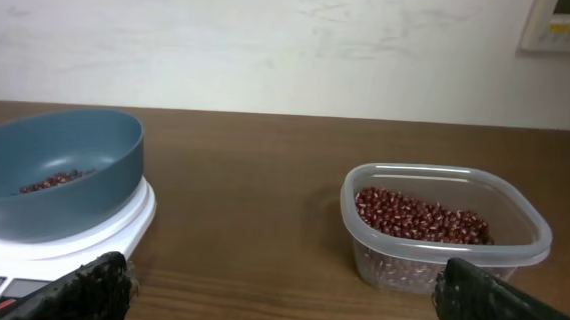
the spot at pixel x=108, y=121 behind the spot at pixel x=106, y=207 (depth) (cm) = 7.8
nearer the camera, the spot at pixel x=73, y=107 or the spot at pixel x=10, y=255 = spot at pixel x=10, y=255
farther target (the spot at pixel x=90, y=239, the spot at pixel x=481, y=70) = spot at pixel x=481, y=70
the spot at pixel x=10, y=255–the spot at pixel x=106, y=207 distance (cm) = 8.8
